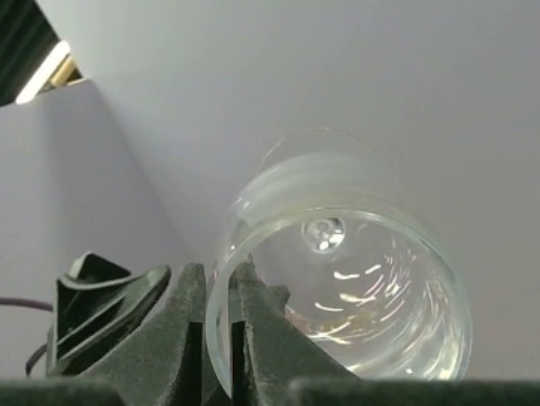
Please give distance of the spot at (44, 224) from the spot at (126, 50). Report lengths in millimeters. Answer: The distance is about 343mm.
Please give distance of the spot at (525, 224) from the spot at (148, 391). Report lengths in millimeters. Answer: The distance is about 753mm.
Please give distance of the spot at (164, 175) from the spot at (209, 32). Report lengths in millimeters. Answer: The distance is about 308mm.
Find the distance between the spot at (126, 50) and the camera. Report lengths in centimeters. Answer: Its depth is about 104.0cm.
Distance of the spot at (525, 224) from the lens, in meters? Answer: 0.748m or so.
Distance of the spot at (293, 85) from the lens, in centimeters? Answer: It's 86.4cm away.
